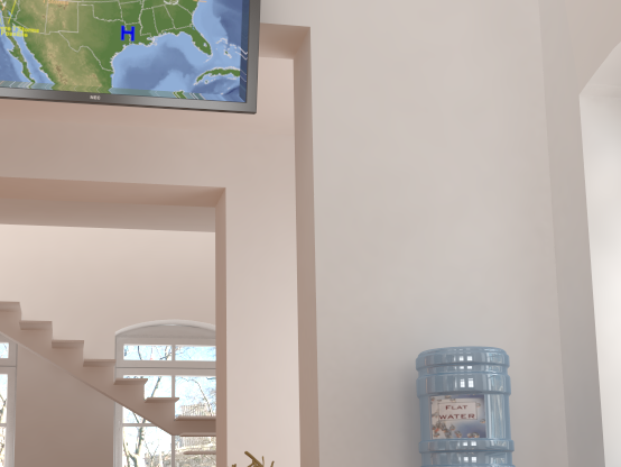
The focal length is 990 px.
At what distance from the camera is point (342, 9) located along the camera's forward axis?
462 centimetres

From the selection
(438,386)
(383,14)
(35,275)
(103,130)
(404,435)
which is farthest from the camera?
(35,275)

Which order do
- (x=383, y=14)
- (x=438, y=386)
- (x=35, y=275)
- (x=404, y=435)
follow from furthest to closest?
(x=35, y=275), (x=383, y=14), (x=404, y=435), (x=438, y=386)

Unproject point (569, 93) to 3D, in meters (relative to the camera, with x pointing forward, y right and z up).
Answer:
(4.52, 1.15, 0.61)

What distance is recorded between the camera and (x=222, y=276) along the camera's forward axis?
6.87 m

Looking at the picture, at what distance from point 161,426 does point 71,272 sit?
2.00 metres

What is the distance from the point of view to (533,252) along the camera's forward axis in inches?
179

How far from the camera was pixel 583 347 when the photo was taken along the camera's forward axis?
14.0ft

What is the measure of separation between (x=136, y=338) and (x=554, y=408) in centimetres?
699

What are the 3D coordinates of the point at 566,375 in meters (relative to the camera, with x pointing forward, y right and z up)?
(4.40, 1.13, -0.63)

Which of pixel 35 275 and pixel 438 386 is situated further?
pixel 35 275

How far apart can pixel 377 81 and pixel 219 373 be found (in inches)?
117

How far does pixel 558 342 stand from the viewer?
4.47 metres

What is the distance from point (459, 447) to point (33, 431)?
23.2 feet

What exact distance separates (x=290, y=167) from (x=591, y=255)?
122 inches

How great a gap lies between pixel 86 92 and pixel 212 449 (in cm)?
883

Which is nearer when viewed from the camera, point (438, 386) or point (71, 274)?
point (438, 386)

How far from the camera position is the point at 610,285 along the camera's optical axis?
167 inches

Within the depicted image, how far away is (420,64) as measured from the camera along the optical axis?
15.3 ft

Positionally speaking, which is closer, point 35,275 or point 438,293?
point 438,293

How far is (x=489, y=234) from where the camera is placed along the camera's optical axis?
4.52 metres

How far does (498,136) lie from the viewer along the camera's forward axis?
4.65 metres

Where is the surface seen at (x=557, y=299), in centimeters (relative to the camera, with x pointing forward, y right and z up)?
(452, 111, -30)
